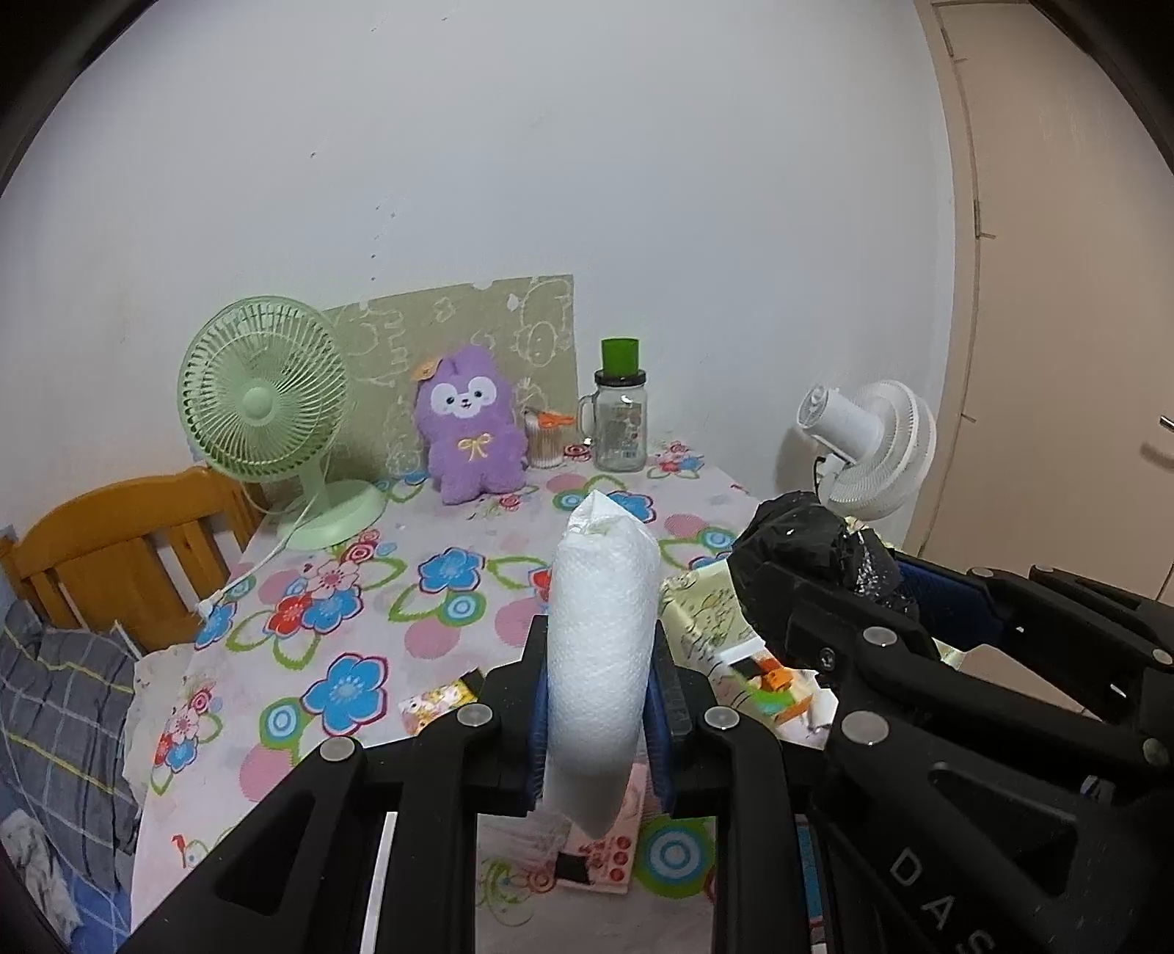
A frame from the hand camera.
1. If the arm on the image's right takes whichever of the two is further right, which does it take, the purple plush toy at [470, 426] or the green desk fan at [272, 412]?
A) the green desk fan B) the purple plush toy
B)
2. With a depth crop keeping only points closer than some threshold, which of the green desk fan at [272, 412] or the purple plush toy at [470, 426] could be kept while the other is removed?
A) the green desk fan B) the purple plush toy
A)
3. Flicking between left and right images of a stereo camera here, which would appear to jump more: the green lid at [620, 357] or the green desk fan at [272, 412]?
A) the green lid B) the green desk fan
B)
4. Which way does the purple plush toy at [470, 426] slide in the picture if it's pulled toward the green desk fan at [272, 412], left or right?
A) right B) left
B)
